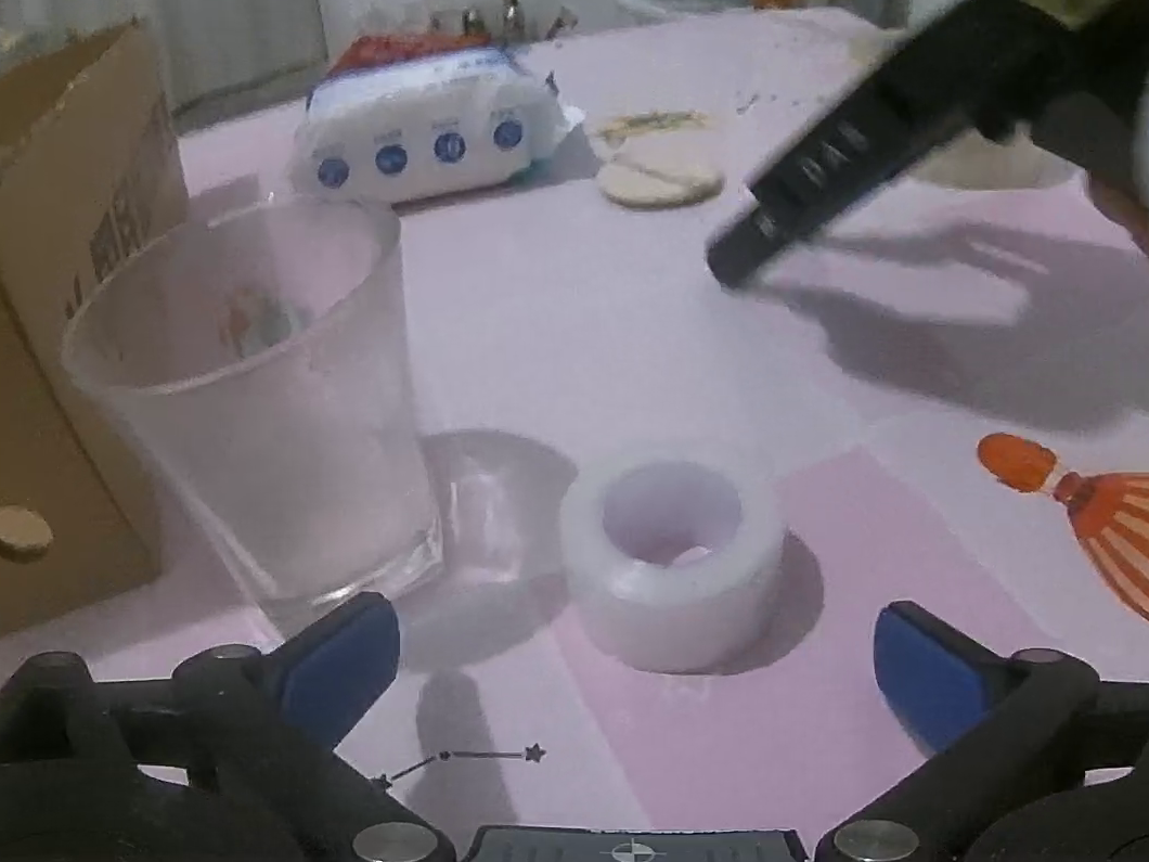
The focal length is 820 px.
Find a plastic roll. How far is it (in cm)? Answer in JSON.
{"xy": [673, 536], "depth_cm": 18.1}
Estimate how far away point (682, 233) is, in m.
0.303
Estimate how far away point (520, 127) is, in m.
0.326
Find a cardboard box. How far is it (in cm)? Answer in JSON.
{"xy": [23, 203], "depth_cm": 14.2}
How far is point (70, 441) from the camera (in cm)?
15.3
